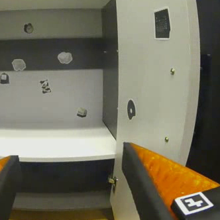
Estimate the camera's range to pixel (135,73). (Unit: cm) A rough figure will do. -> The depth is 43 cm.
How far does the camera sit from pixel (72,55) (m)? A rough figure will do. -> The depth is 0.87 m.
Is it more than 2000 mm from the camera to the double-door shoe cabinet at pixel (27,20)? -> nope
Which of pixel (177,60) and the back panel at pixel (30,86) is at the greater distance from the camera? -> The back panel at pixel (30,86) is farther.
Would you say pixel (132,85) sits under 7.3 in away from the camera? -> nope
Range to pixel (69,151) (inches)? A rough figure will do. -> 25 in or so.
